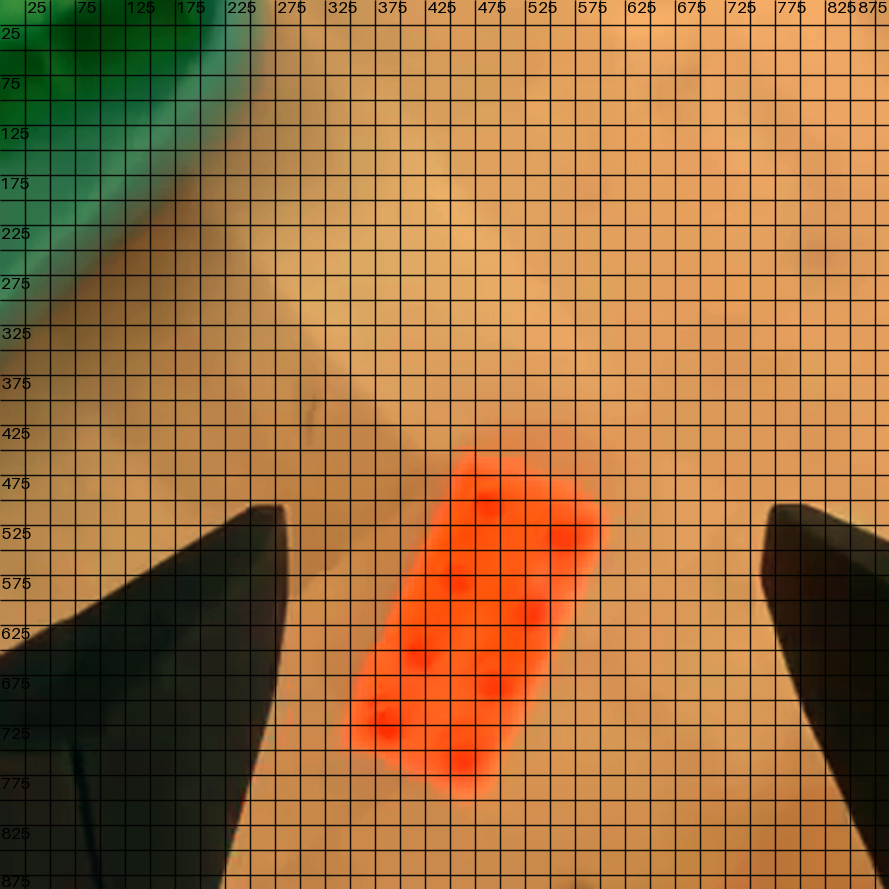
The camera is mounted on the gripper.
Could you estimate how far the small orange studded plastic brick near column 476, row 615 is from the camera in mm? 189 mm
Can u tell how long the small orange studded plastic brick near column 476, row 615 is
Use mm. 63 mm
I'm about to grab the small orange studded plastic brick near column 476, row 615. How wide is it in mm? 32 mm
